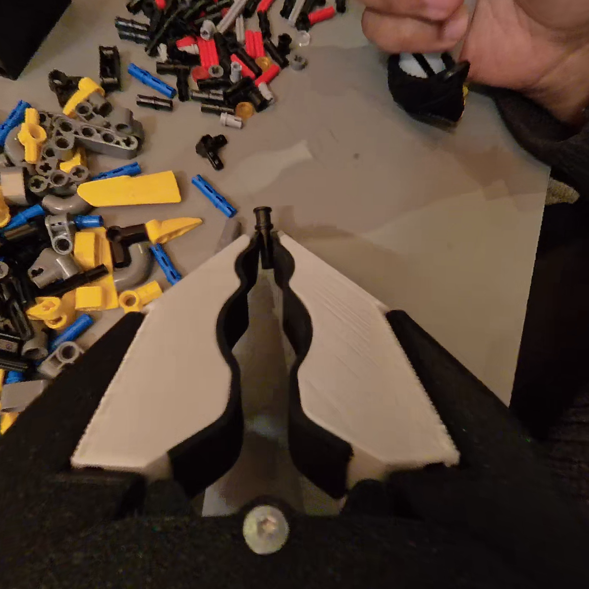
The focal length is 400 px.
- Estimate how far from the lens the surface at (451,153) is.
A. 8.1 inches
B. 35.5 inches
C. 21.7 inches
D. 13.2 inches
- A
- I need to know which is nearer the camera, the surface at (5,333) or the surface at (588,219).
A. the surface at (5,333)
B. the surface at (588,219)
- A
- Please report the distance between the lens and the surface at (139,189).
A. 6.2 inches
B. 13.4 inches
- A
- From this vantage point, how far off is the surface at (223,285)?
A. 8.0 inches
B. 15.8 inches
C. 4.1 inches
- C
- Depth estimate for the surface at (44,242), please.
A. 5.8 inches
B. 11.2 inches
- A
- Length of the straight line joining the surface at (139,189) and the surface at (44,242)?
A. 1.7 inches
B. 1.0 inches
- A
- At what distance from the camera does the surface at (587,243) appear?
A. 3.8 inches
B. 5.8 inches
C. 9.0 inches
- C
